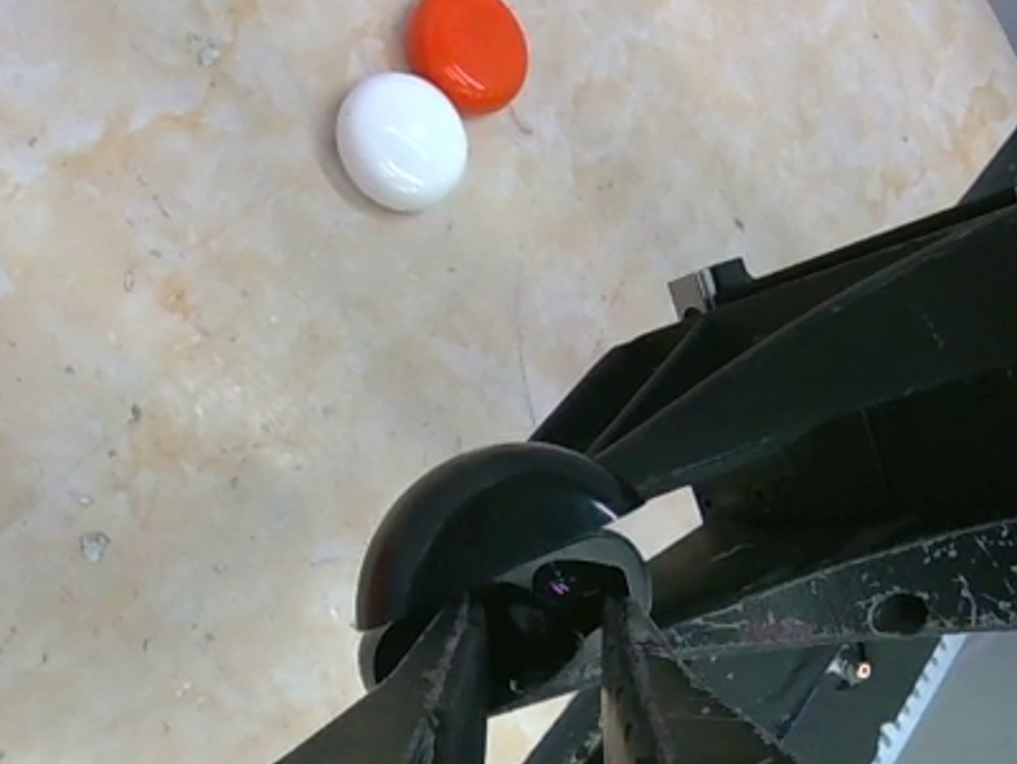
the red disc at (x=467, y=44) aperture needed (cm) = 4.8
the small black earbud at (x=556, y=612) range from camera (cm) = 15.5
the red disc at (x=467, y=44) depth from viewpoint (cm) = 37.0
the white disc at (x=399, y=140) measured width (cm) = 4.6
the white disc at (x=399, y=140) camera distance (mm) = 350
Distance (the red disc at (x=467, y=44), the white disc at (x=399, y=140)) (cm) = 5.3
